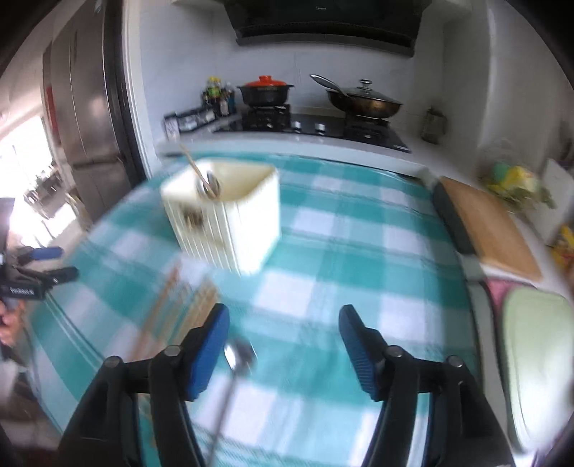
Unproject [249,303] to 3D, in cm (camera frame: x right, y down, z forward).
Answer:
(-4.6, 7.7, 29.9)

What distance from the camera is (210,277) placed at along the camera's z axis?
332 mm

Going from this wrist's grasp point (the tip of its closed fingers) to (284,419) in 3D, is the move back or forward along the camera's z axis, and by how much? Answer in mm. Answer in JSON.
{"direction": "forward", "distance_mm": 57}

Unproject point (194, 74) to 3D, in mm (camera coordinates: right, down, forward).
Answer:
(-455, -891, 806)

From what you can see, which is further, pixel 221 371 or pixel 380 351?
pixel 221 371

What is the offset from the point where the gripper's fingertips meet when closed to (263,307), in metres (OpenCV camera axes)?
(-0.028, 0.045, 0.166)

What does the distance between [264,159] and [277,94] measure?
1.232 feet

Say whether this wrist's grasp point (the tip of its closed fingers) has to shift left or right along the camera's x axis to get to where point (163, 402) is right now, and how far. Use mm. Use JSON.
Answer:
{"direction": "left", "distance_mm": 37}

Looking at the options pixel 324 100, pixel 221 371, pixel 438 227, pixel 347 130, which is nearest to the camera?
pixel 221 371

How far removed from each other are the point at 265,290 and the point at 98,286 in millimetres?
328

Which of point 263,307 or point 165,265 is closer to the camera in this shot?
point 263,307

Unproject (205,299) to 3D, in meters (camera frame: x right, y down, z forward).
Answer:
(-0.112, 0.074, 0.301)

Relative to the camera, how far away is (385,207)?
465 mm

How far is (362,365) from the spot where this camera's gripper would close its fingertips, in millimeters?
64

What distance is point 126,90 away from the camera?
1.684ft

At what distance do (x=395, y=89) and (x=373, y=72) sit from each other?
140 mm

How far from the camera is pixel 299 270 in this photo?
0.340m

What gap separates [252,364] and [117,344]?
210mm

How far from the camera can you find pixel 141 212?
1.554 feet

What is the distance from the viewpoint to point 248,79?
963mm

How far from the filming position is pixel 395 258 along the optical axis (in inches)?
13.82

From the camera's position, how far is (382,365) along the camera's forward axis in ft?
0.218

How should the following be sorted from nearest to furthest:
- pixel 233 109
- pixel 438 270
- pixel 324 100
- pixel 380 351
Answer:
pixel 380 351 < pixel 438 270 < pixel 324 100 < pixel 233 109

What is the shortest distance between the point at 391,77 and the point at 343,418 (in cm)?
128.9

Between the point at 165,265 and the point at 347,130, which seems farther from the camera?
the point at 347,130

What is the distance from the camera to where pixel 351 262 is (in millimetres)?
350

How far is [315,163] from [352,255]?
0.374m
